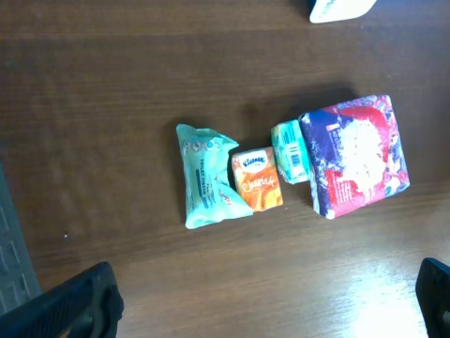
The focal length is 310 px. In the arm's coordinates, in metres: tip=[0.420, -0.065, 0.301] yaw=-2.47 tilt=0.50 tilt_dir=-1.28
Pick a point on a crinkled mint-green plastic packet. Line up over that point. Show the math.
Crinkled mint-green plastic packet: at (215, 203)
Spot straight below the gripper: (222, 199)
Gap right in the image ≈ -0.008 m
Gap up in the image ≈ -0.005 m
Image right, in the arm's axes = (cos(yaw), sin(yaw)) = (cos(-2.47), sin(-2.47)) = (-0.783, -0.622)
Image up, in the arm's axes = (-sin(yaw), cos(yaw)) = (0.622, -0.783)
Move = gap right × image right + gap up × image up = -0.008 × (-0.783, -0.622) + (-0.005) × (0.622, -0.783) = (0.003, 0.009) m
New position = tip + move = (0.420, -0.065) + (0.003, 0.009) = (0.423, -0.056) m
Length of the move = √(0.003² + 0.009²) = 0.009 m
Lined up before the move (within 0.02 m)? 0.009 < 0.02, so yes
